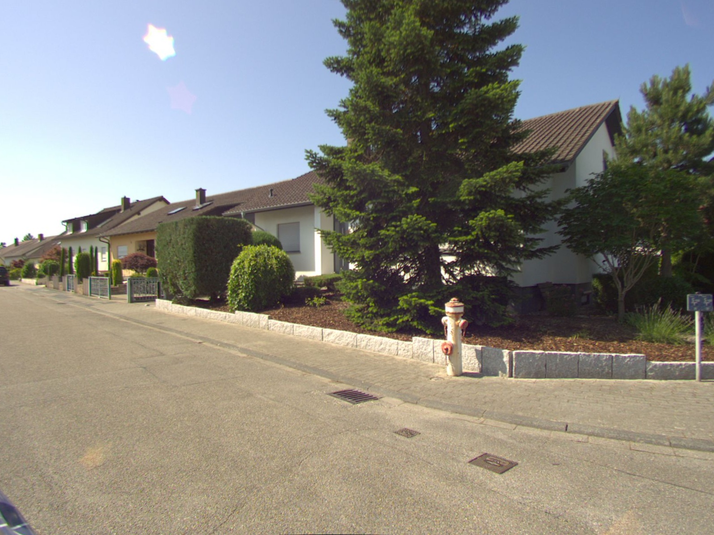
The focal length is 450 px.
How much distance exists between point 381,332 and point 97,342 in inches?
237

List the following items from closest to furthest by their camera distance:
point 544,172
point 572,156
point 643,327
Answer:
point 643,327 → point 544,172 → point 572,156

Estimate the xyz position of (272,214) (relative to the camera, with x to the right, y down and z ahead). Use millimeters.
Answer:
(-3726, -2283, 19430)

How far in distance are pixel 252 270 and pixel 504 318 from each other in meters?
6.73

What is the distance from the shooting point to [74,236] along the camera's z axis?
48.0m

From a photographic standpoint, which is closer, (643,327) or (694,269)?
(643,327)

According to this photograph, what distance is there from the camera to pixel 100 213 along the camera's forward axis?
55.7 meters

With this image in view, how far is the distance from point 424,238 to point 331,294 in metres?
7.28

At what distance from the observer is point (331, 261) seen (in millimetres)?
17000

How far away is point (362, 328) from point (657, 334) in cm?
498

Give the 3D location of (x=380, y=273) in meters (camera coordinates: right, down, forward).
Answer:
(0.49, 0.13, 9.22)

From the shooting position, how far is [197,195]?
3275 centimetres

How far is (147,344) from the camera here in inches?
356

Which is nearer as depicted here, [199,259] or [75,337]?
[75,337]

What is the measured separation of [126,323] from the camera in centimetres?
1303

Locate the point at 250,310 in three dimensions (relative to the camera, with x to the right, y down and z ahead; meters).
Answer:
(-2.96, 1.16, 12.23)

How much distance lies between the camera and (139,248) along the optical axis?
3258cm

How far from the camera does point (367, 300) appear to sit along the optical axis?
925 cm

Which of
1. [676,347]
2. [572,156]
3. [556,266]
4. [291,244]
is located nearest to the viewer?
[676,347]

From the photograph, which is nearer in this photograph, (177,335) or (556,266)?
(177,335)

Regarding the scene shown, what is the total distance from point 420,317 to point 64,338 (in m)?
8.06

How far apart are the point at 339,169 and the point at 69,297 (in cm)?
2328

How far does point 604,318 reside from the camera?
35.4ft
